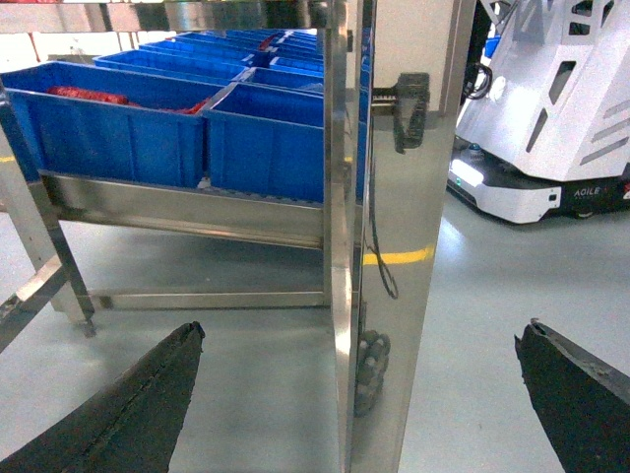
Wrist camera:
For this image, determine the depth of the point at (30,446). about 64 millimetres
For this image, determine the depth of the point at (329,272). about 839 millimetres
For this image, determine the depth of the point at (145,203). about 844 millimetres
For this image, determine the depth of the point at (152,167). about 858 millimetres
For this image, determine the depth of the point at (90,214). about 865 millimetres
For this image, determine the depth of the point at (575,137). about 1252 millimetres
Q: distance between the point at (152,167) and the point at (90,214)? about 173 millimetres
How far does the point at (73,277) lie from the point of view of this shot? about 817 millimetres
